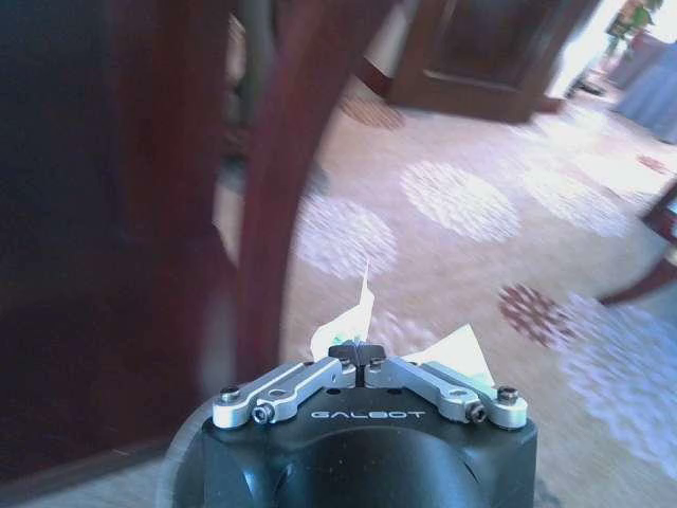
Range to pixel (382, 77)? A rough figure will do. 1.9 m
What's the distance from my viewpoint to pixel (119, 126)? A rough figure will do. 0.7 m
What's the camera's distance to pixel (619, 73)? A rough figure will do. 3.3 m
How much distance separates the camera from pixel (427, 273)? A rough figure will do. 1.1 m
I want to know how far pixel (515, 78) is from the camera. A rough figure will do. 2.0 m
